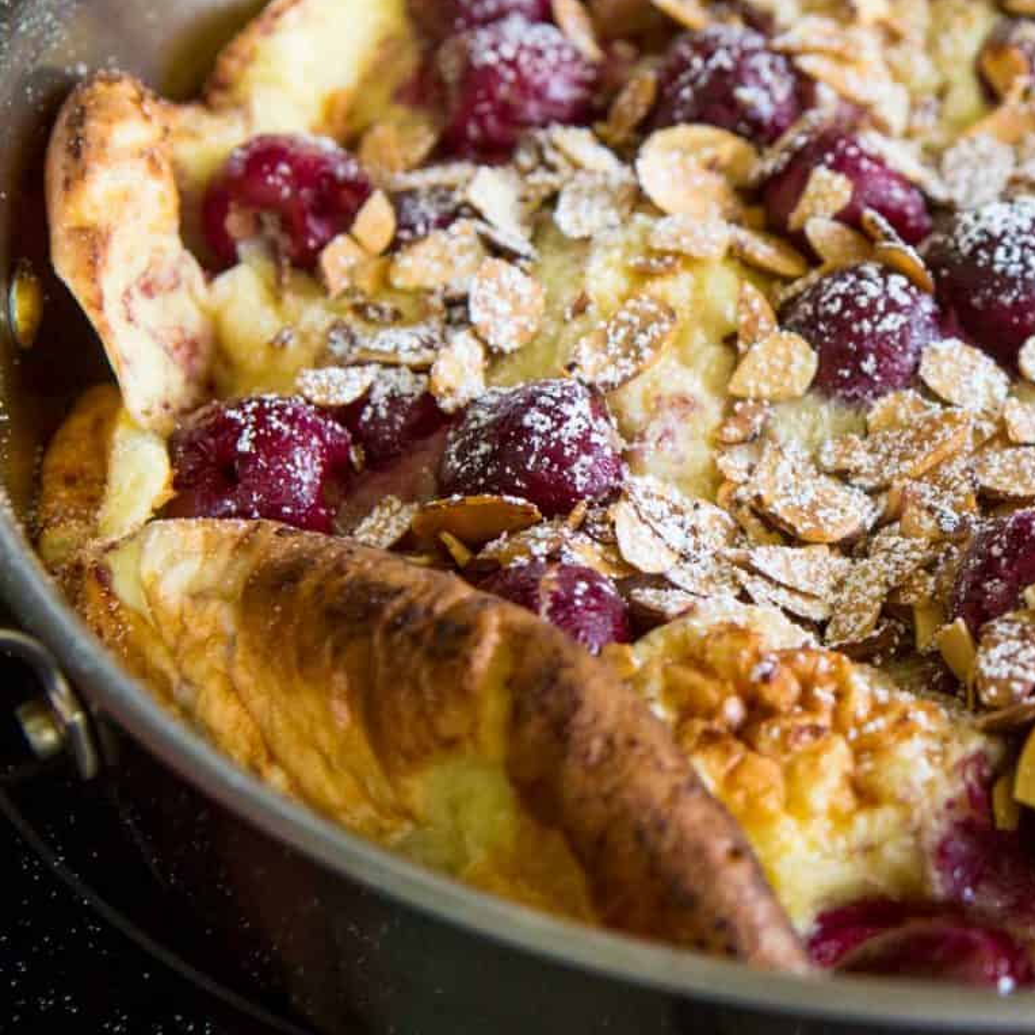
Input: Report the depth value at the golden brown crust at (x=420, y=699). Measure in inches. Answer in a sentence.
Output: The golden brown crust at (x=420, y=699) is at a depth of 12.9 in.
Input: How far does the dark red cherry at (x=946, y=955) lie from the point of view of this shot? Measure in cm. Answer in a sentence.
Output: In camera coordinates, the dark red cherry at (x=946, y=955) has a depth of 31.5 cm.
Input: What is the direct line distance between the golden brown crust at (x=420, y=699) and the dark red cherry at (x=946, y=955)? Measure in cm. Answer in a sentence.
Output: distance from the golden brown crust at (x=420, y=699) to the dark red cherry at (x=946, y=955) is roughly 6.6 cm
